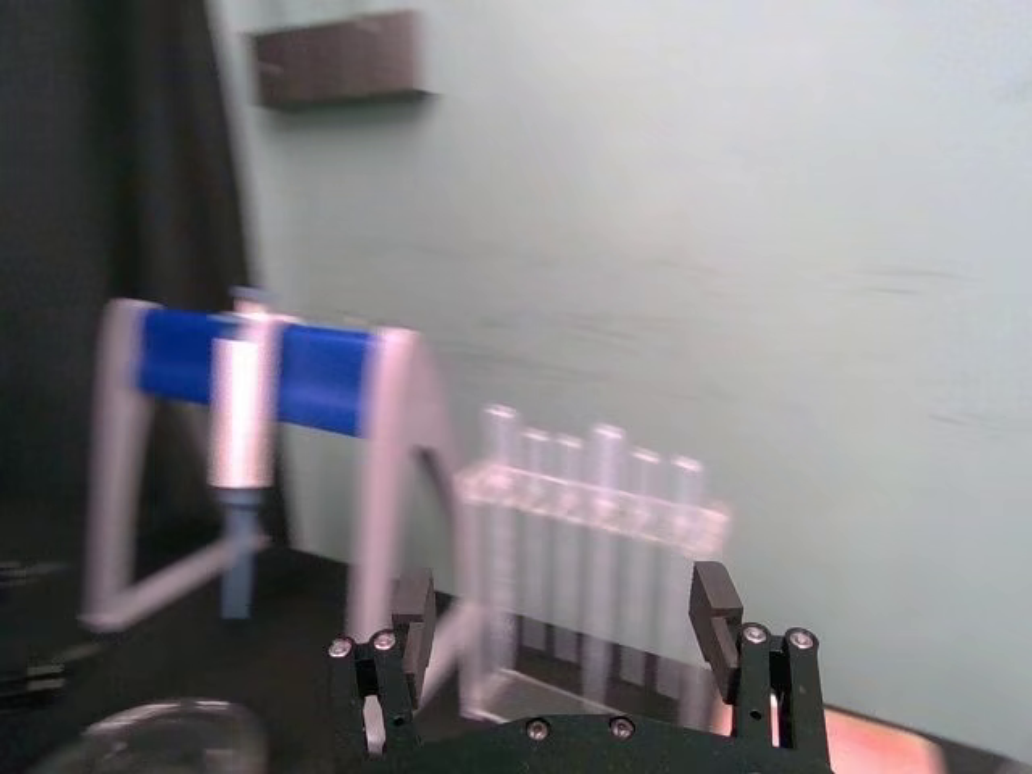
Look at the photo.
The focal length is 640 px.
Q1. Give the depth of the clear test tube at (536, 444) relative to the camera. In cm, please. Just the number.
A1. 38.6

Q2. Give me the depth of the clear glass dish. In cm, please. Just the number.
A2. 31.4

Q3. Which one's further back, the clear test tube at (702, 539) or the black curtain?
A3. black curtain

